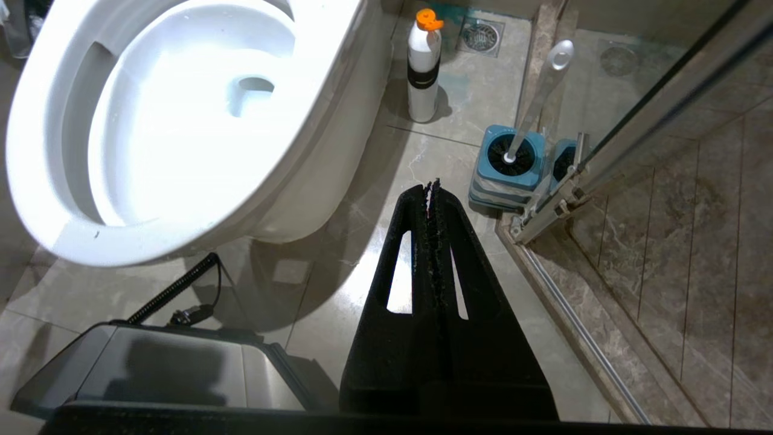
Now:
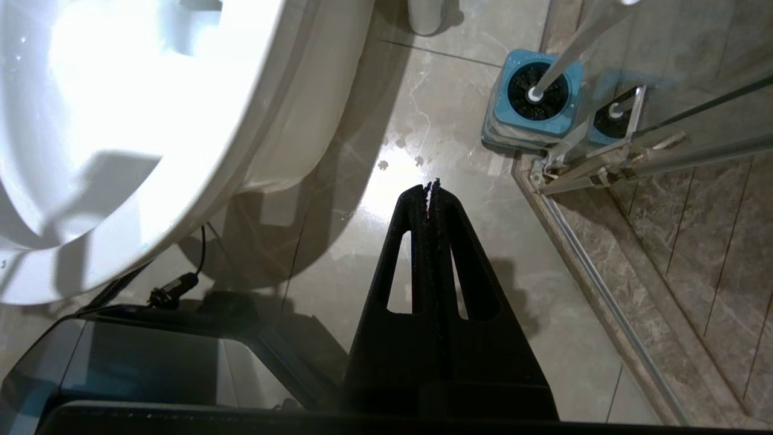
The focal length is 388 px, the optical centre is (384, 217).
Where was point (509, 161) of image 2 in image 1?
[493, 220]
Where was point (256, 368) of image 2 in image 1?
[268, 373]
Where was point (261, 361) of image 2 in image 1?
[274, 367]
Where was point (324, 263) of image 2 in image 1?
[328, 308]
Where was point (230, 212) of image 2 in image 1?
[245, 261]
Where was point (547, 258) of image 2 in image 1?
[530, 306]
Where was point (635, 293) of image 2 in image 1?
[611, 334]
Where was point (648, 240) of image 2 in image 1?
[618, 289]
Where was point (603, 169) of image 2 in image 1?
[563, 201]
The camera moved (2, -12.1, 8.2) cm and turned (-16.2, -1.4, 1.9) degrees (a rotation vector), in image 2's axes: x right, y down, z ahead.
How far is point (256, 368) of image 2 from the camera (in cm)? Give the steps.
Match in image 1: (268, 373)
Lens distortion: small
Corrected for the turn = (268, 373) rotated by (16.2, 1.4, -1.9) degrees = (289, 258)
Shift in y = 258 - 368 = -110 px
Pixels from centre = 258 - 217 = 41 px
Depth = (focal length · move down - pixels from centre · move ahead) / shift = (388 · (-12.1) - 41 · 8.2) / (-110) = (-4694.8 - 336.2) / (-110) = -5031 / (-110) = 45.7 cm
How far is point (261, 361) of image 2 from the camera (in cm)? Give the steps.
Match in image 1: (274, 367)
Lens distortion: small
Corrected for the turn = (274, 367) rotated by (16.2, 1.4, -1.9) degrees = (294, 253)
Shift in y = 253 - 361 = -108 px
Pixels from centre = 253 - 217 = 36 px
Depth = (focal length · move down - pixels from centre · move ahead) / shift = (388 · (-12.1) - 36 · 8.2) / (-108) = (-4694.8 - 295.2) / (-108) = -4990 / (-108) = 46.2 cm
